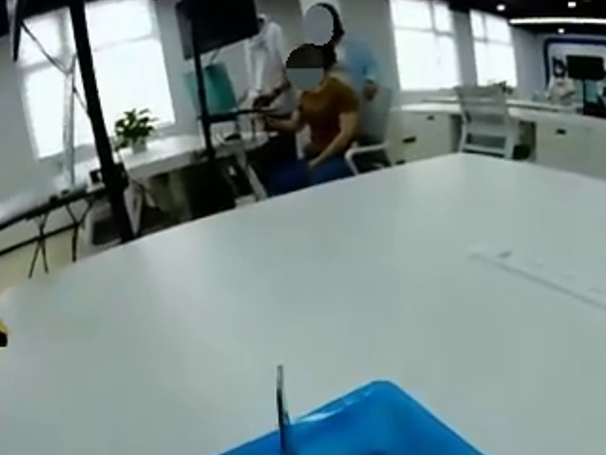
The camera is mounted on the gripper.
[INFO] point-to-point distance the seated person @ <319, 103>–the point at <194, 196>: 1.13 metres.
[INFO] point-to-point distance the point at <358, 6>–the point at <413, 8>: 1.61 metres.
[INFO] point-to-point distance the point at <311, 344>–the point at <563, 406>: 0.21 metres.
